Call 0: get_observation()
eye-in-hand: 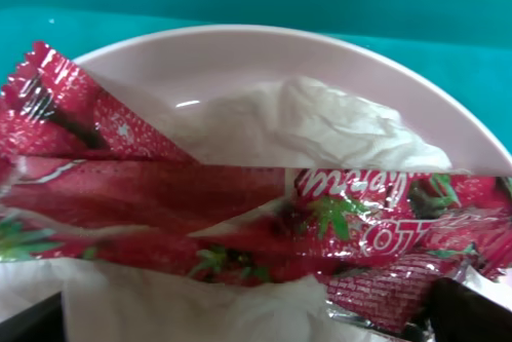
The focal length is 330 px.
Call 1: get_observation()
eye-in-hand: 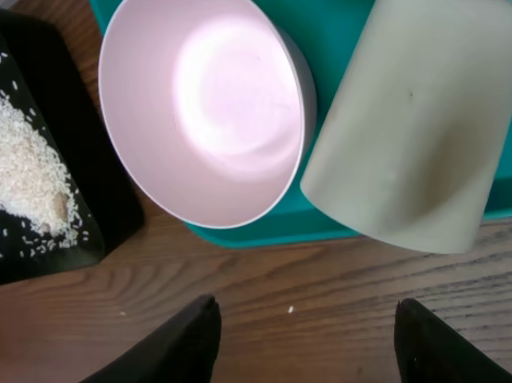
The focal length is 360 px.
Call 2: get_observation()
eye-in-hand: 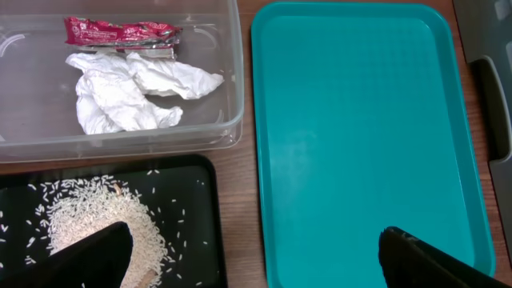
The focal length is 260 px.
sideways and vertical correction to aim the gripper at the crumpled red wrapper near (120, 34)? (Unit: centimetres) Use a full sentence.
The planar move that aligns the end effector with the crumpled red wrapper near (120, 34) is 15.9 centimeters left and 5.6 centimeters up.
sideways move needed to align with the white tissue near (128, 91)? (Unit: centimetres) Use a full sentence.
The lateral move that lines the hand up with the white tissue near (128, 91) is 14.3 centimeters left.
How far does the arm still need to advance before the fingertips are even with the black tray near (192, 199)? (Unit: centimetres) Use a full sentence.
To be level with the black tray near (192, 199), the gripper must still advance 18.9 centimeters.
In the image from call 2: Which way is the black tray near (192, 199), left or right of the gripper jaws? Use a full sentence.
The black tray near (192, 199) is positioned to the gripper's left.
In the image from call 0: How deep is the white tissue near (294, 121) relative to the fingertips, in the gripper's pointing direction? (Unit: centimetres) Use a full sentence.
Ignoring sideways offset, the white tissue near (294, 121) is ahead of the fingertips along the gripper's pointing direction by 2.3 centimeters.
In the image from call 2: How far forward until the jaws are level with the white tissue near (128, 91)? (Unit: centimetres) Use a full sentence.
Moving straight along its axis, the tool tip reaches the level of the white tissue near (128, 91) after 21.4 centimeters.
